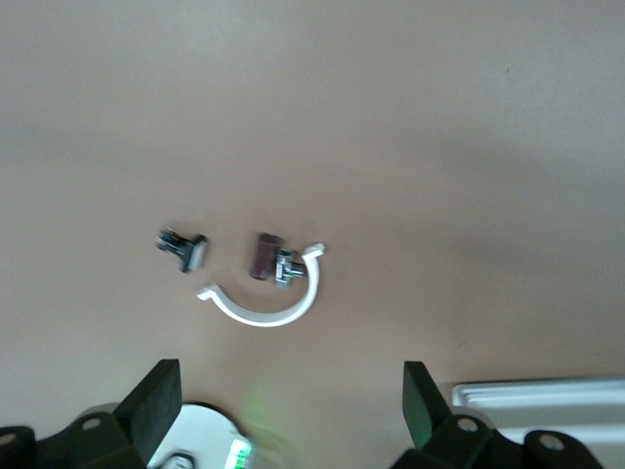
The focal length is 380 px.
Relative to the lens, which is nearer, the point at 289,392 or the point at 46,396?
the point at 289,392

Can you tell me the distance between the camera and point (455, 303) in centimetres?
55.2

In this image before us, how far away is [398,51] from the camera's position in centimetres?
42.7

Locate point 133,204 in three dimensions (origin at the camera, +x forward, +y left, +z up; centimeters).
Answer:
(52.6, 25.5, 4.7)

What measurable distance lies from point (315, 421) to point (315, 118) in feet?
1.69

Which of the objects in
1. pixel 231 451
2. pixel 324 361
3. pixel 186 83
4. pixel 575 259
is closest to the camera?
pixel 186 83

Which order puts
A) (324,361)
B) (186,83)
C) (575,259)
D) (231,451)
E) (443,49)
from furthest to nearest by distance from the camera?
1. (231,451)
2. (324,361)
3. (575,259)
4. (186,83)
5. (443,49)

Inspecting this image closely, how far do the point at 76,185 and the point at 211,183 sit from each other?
0.19 meters

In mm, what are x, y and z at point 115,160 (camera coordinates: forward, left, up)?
(503, 267, 104)

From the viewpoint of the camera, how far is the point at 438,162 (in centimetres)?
47.3

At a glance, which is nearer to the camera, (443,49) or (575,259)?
(443,49)

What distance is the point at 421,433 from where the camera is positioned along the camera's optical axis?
12.7 cm

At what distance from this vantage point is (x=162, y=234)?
0.53 m

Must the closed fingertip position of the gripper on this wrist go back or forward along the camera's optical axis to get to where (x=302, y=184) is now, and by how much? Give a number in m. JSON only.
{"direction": "forward", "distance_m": 0.333}

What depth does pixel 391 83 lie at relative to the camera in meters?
0.44

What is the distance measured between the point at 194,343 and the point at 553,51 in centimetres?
62.9

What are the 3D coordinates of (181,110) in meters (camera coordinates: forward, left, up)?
(0.471, 0.168, 0.160)

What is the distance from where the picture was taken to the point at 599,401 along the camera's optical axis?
575 mm

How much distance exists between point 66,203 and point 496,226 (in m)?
0.59

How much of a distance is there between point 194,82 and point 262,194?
15.9 cm

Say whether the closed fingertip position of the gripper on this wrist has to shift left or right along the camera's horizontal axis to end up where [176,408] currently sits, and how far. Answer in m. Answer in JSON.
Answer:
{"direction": "left", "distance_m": 0.044}

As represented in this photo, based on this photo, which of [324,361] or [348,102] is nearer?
[348,102]

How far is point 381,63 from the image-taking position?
0.43 meters

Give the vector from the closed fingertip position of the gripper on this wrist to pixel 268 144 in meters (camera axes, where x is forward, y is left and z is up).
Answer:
(0.315, 0.050, 0.182)

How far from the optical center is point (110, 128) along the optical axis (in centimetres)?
48.6

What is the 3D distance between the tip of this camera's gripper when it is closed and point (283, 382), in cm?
50.7

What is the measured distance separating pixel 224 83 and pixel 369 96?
0.17 m
